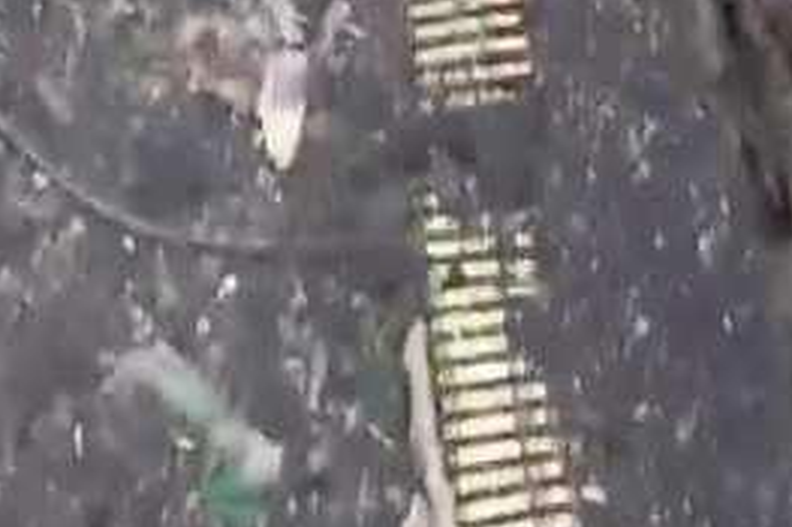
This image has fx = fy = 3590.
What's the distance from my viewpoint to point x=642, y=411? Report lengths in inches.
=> 90.5 in
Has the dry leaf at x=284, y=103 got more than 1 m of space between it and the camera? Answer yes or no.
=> yes
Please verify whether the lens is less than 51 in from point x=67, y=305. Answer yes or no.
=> no
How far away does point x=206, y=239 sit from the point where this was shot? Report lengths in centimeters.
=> 239.2 cm
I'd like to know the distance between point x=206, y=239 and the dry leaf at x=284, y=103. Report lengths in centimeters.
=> 12.4 cm
